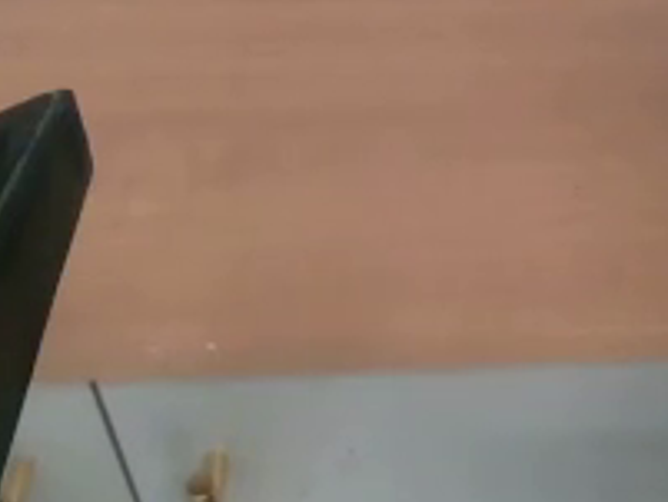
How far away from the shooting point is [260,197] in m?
0.42

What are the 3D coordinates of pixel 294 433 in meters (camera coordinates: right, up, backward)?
(-0.013, -0.068, -0.417)

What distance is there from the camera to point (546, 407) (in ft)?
1.34

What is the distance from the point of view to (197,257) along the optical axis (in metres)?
0.40

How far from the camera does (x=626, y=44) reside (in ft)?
1.56

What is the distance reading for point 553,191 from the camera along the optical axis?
415mm

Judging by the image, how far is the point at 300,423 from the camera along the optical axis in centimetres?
41.0

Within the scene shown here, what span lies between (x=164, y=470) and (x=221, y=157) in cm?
12.5

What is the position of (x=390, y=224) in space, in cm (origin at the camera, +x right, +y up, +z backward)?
(2.3, 1.1, -41.0)

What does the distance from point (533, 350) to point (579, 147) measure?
0.339 feet

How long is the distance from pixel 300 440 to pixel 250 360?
61 mm

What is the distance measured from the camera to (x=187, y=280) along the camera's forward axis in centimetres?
39.6

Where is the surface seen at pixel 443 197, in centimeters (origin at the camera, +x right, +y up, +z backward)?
(4.4, 2.1, -41.6)

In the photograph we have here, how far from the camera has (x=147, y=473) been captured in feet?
1.43

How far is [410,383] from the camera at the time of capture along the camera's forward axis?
387 millimetres
